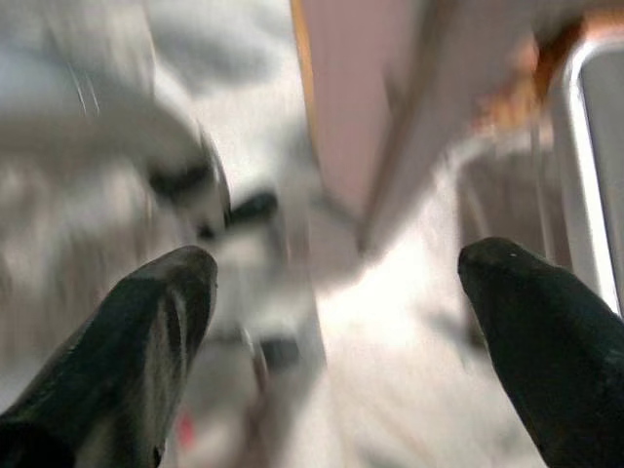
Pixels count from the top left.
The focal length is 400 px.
depth to pixel <188, 304>: 3 inches
depth order pixel <289, 192> vs pixel <204, 264> - farther: pixel <289, 192>
farther from camera (pixel <529, 319> vs pixel <403, 385>): pixel <403, 385>
estimated depth of pixel <273, 202>: 33 inches
pixel <403, 385> distance from pixel <188, 304>: 29 inches
